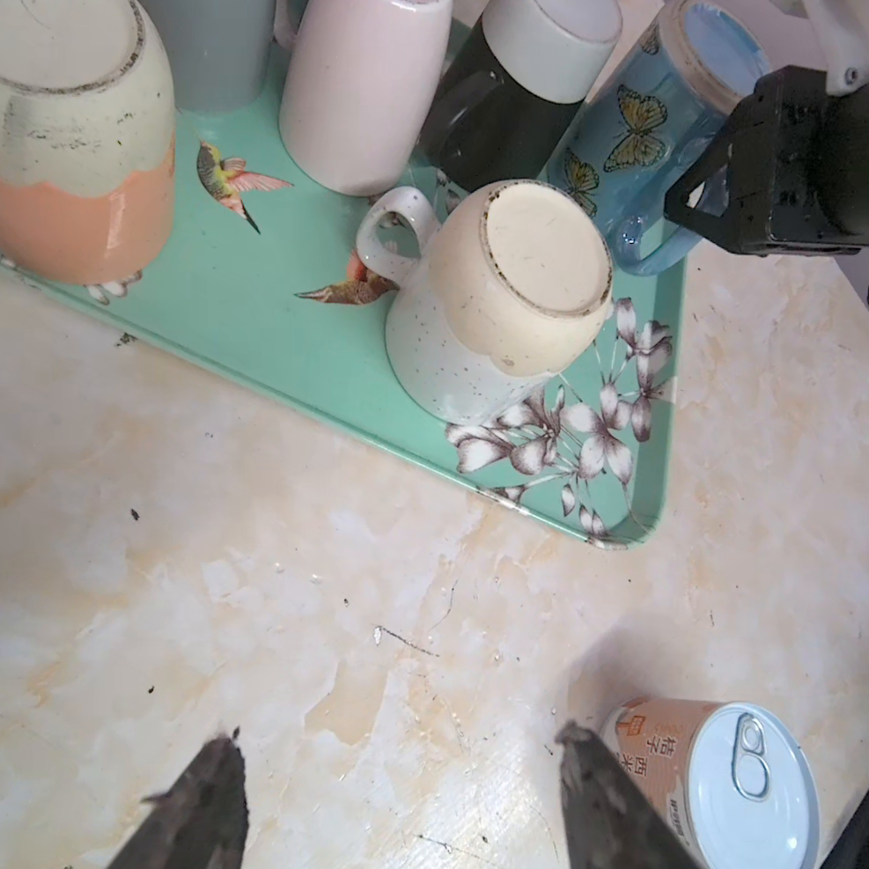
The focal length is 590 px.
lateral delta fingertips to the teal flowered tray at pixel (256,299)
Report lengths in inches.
left: 2.8 in
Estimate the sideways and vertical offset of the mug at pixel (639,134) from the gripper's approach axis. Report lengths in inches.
right: 5.7 in; up: 3.2 in
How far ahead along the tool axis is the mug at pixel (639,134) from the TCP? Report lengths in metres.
0.316 m
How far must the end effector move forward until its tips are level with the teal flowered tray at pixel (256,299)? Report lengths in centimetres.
24.6 cm
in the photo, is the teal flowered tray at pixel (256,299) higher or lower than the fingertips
higher
